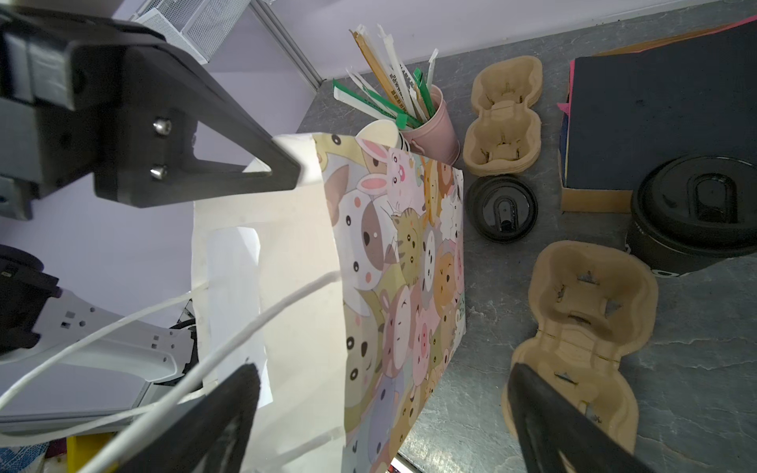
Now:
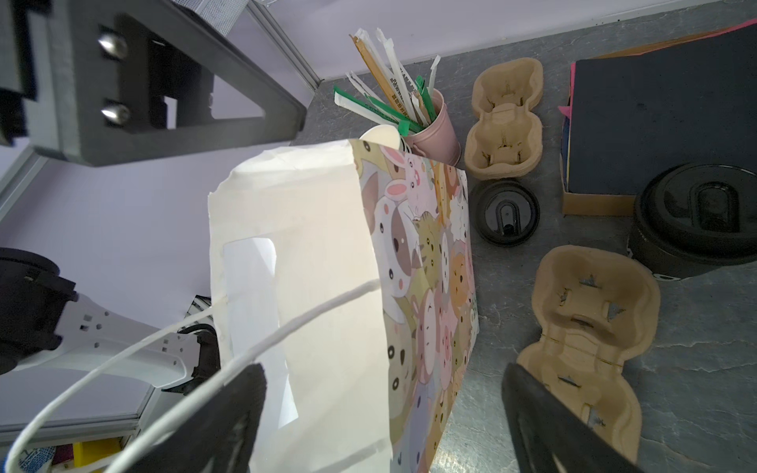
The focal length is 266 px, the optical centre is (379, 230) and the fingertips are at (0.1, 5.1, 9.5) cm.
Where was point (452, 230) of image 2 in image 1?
[441, 229]
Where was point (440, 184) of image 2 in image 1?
[431, 181]
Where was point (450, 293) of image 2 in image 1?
[434, 291]
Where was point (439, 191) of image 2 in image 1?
[428, 188]
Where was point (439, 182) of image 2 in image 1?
[429, 180]
